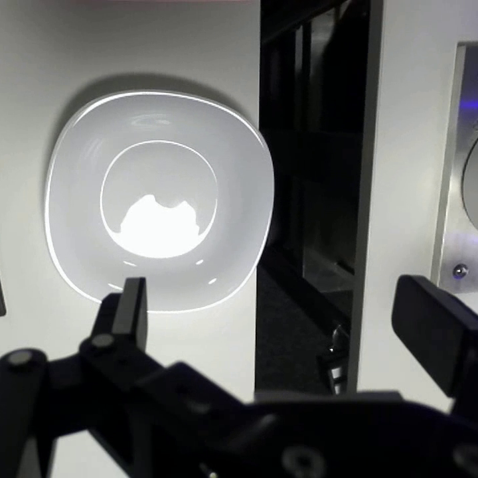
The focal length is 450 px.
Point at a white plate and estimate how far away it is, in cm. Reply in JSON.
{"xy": [159, 183], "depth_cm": 45.4}
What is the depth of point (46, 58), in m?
0.414
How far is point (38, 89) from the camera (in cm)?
42.0
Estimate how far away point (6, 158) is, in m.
0.432
